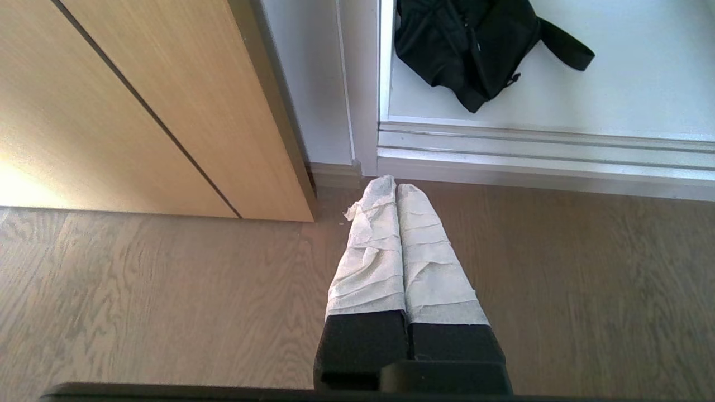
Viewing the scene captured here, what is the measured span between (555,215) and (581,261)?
0.338 feet

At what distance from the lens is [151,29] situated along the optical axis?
32.5cm

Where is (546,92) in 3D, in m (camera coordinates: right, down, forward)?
(0.408, -0.247, 0.780)

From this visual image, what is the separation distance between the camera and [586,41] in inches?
32.60

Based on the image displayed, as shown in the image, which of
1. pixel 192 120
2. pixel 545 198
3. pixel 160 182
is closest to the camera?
pixel 192 120

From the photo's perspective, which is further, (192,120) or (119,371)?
(119,371)

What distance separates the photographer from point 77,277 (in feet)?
2.347

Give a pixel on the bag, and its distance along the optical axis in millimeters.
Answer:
(475, 44), 715 millimeters

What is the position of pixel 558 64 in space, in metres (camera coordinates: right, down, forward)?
(0.450, -0.321, 0.807)

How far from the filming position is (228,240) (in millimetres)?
737

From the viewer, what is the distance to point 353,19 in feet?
1.435

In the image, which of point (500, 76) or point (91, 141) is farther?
point (500, 76)

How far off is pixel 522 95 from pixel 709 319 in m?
0.543

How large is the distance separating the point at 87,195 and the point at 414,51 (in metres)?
0.703

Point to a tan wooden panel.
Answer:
[137, 109]

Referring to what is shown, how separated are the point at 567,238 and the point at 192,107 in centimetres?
70.5

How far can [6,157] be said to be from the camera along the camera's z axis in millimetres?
557

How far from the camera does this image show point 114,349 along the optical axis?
659 millimetres

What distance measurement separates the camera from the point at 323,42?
463mm
